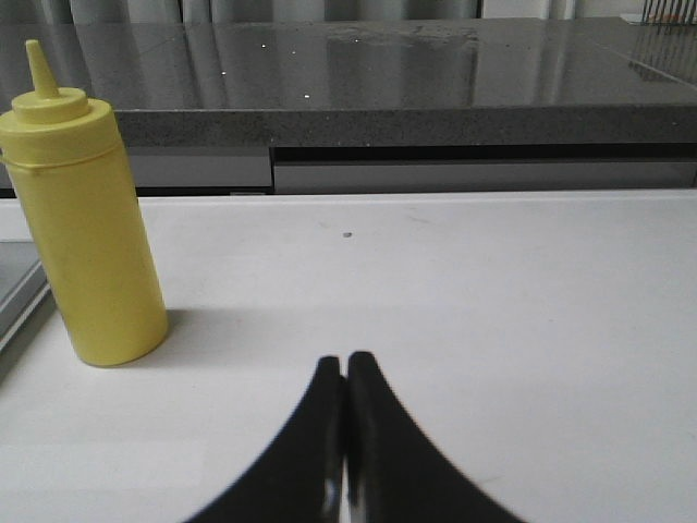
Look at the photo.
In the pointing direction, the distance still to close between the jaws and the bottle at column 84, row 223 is 18.7 centimeters.
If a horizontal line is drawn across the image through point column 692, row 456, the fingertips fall above it.
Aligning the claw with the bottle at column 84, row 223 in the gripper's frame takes 14.9 centimeters left and 2.2 centimeters down.
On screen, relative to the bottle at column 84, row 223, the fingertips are lower.
